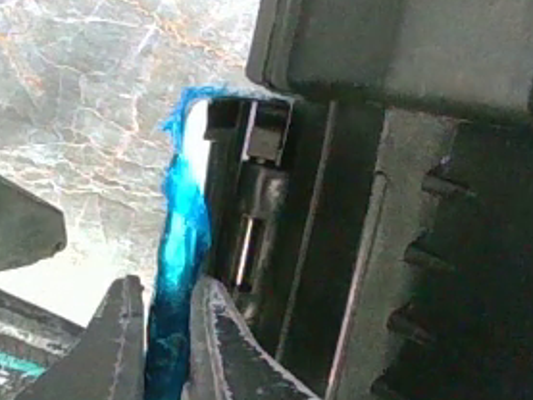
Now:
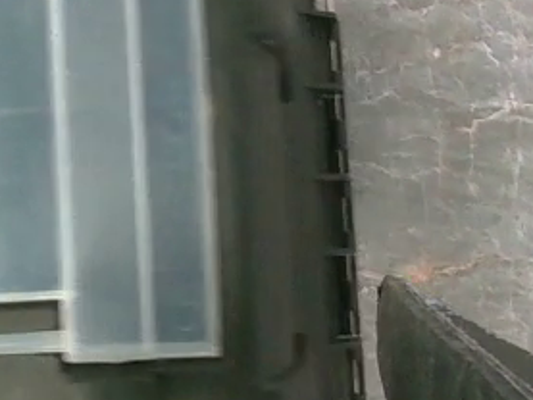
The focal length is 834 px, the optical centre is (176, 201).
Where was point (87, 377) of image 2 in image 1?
out of view
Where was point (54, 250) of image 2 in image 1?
out of view
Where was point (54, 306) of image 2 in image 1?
out of view
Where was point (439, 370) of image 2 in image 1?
on the gripper
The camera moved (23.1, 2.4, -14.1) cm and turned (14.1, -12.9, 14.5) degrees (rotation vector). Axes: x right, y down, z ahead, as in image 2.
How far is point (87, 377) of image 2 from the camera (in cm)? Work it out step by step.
In image 1: out of view, so can't triangulate
Estimated depth ≈ 18.9 cm
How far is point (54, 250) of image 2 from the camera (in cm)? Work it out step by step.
In image 1: out of view, so can't triangulate
Estimated depth ≈ 19.1 cm
